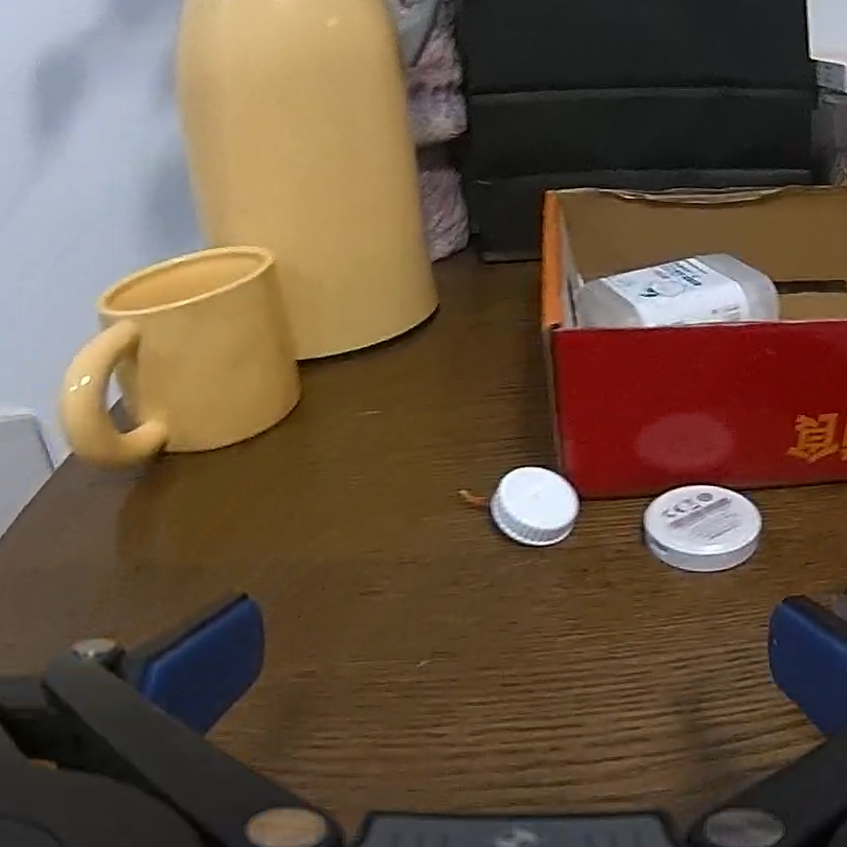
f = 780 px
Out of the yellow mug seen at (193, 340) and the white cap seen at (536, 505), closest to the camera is the white cap.
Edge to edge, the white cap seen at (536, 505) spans 2.9 cm.
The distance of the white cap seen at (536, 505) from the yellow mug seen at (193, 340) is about 17.6 cm.
